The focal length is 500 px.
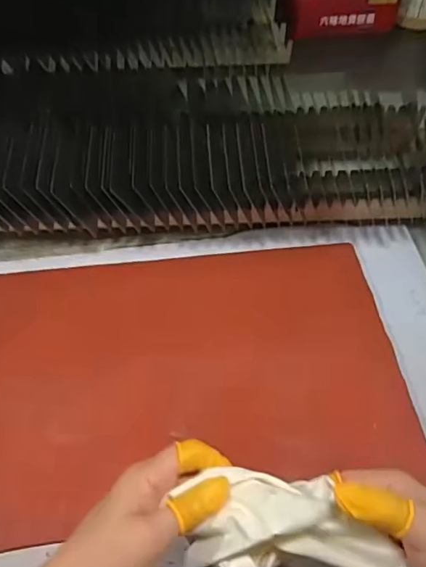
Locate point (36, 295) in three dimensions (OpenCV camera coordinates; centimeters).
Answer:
(-17.1, 1.4, 50.4)

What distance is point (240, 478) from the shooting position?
27.8cm

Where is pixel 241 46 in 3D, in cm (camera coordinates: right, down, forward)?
(4.0, -30.8, 71.6)

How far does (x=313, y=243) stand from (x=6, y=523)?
0.394m

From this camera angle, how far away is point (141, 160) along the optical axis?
0.632 meters

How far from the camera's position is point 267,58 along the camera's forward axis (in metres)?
0.722

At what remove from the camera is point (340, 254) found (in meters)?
0.534

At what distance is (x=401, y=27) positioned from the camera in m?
0.861

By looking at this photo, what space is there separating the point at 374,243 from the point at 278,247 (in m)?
0.107

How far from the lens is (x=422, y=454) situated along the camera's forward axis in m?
0.390

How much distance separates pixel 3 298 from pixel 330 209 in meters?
0.406

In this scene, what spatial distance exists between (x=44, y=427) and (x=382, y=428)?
0.285m

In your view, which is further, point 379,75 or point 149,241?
point 379,75

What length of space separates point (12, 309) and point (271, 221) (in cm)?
34.2

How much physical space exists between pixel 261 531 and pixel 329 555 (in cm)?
4.9

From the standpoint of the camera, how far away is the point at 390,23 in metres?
0.861

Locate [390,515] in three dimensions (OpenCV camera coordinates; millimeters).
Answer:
(90, 118, 236)

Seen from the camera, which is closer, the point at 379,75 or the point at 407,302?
the point at 407,302

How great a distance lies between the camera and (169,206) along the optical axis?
659mm

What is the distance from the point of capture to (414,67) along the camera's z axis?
33.22 inches

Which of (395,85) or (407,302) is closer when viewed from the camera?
(407,302)
